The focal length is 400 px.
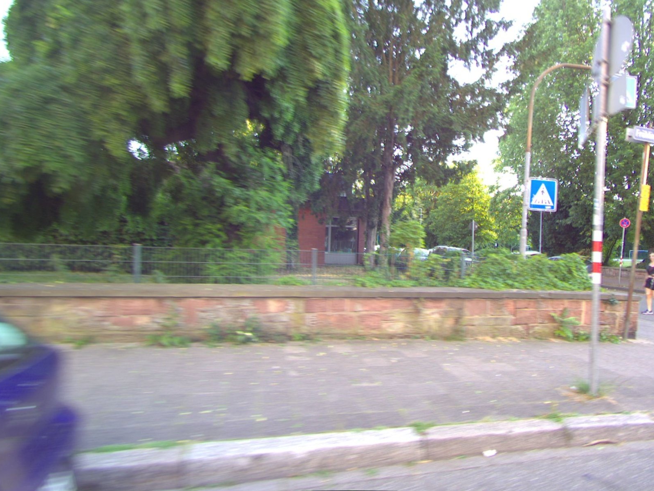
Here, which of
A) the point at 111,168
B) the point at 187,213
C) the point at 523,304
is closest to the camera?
the point at 523,304

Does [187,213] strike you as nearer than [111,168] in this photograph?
No

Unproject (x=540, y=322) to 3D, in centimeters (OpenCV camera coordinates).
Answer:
(345, 119, 627)

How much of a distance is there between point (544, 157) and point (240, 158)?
67.6 feet

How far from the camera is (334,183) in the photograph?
49.1 feet

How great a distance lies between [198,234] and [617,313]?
717 cm

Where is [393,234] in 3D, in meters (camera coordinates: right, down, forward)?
(1.17, -0.18, 7.03)

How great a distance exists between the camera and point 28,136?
4635 mm

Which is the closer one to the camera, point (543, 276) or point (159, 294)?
point (159, 294)

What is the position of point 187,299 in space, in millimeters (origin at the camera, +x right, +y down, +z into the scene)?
(-1801, 672, 5335)

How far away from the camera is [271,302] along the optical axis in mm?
5528

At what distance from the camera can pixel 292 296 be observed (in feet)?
18.3

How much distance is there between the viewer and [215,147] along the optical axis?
7576 mm

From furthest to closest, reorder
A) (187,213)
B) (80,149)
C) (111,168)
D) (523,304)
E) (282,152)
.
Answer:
(282,152), (187,213), (111,168), (523,304), (80,149)

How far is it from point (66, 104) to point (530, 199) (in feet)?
32.5

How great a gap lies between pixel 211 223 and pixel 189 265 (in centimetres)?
100

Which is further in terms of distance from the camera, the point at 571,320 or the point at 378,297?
the point at 571,320

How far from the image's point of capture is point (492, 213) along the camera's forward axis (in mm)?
39936

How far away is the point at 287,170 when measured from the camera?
8.28 metres

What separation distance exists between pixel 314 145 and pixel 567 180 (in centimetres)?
2836

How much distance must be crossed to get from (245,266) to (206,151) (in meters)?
2.26

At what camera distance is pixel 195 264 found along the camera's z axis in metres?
7.08

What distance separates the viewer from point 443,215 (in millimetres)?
48910
